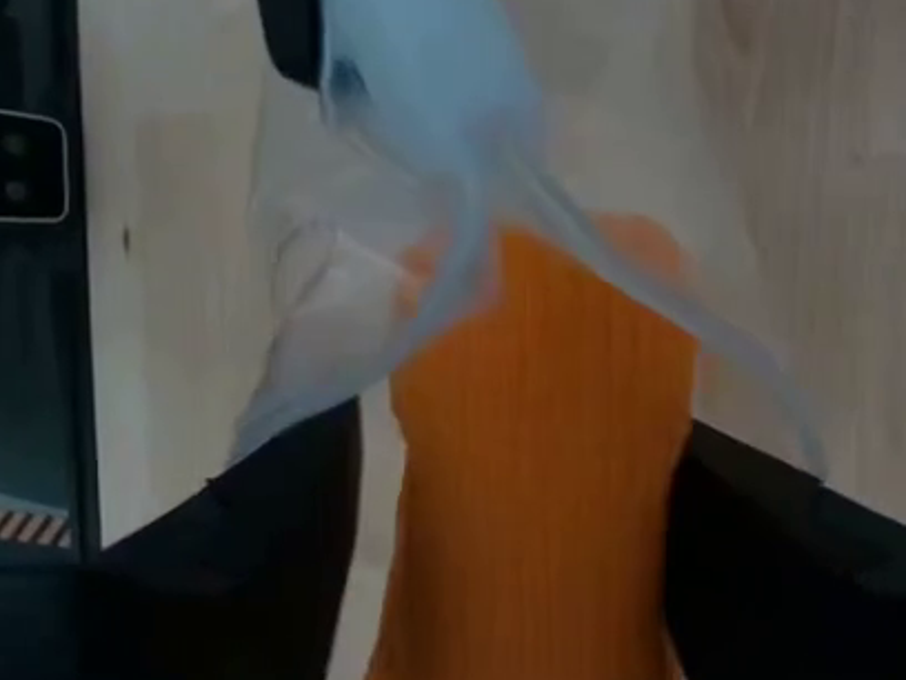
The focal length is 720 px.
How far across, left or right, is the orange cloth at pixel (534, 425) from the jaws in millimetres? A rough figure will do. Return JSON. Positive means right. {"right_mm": 2}
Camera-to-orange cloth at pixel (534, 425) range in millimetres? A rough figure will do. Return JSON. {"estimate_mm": 83}
